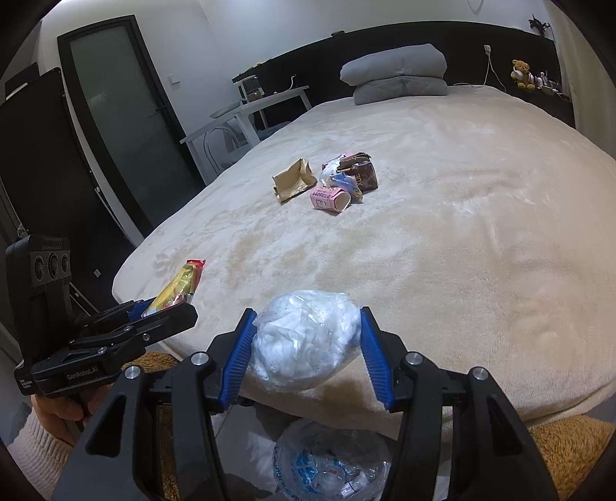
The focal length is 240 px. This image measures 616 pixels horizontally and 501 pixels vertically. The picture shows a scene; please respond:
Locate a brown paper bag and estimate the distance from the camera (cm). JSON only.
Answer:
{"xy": [294, 180], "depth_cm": 42.1}

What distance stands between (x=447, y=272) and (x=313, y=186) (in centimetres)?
30.3

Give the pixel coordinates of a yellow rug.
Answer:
[569, 463]

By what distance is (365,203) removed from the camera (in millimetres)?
330

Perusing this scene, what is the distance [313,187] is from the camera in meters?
0.430

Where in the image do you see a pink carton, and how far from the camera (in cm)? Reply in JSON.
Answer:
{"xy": [329, 198], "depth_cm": 32.1}

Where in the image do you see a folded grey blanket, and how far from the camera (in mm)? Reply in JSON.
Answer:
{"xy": [396, 73], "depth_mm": 1013}

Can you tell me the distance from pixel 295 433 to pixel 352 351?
1.588 ft

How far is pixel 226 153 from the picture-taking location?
166.3cm

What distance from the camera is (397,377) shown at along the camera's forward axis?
6.6 centimetres

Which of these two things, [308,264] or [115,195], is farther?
[115,195]

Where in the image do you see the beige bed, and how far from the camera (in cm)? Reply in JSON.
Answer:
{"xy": [462, 231], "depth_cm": 22.0}

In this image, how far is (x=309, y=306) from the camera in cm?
10.0

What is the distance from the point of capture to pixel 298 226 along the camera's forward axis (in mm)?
338

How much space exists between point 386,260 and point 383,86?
1.408m

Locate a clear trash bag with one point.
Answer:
(330,463)

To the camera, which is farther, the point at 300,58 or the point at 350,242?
the point at 300,58

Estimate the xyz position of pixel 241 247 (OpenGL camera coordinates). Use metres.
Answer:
(-0.094, 0.011, -0.343)

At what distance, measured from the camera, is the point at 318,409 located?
20.3 centimetres

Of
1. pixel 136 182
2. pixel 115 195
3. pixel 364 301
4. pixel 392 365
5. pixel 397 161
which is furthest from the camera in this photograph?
pixel 136 182

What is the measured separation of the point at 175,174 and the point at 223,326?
1570 millimetres

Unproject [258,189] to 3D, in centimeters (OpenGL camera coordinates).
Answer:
(-10.6, 15.1, -51.8)

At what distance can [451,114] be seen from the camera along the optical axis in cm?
56.3
